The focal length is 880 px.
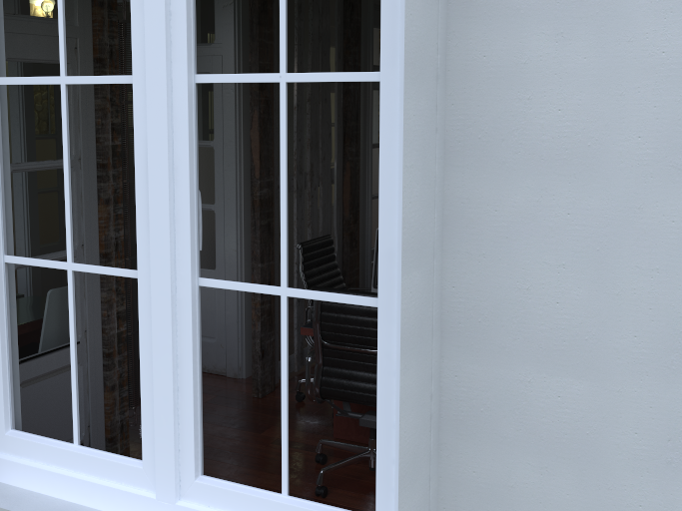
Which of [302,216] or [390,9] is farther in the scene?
[302,216]

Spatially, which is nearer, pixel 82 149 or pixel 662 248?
pixel 662 248

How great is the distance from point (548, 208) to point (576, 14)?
0.44 m

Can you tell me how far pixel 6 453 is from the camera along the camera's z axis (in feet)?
9.25

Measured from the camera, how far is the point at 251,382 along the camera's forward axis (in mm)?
5991

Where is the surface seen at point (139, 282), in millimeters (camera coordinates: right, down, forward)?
(-566, 77, 2472)

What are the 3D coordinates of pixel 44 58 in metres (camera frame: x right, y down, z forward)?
(-1.34, -0.89, 3.91)

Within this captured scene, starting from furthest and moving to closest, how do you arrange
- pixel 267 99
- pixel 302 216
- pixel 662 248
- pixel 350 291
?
pixel 302 216
pixel 267 99
pixel 350 291
pixel 662 248

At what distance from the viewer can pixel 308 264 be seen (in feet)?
17.9

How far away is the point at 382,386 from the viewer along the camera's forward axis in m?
2.18

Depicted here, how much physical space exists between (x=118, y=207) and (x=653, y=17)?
3.11m

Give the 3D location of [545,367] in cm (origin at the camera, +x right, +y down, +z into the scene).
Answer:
(48, 26, 211)

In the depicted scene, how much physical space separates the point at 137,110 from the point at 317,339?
2084mm

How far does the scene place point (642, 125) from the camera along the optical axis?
1929 mm

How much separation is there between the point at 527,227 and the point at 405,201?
328mm

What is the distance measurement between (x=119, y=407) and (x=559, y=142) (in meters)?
3.21

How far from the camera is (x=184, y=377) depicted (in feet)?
8.04

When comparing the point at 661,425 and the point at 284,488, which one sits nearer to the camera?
the point at 661,425

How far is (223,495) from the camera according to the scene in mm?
2452

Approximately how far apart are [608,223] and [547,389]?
42 centimetres

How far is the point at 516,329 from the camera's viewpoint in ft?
6.99

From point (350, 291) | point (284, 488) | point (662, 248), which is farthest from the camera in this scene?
point (350, 291)

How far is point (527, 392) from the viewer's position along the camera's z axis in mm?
2143
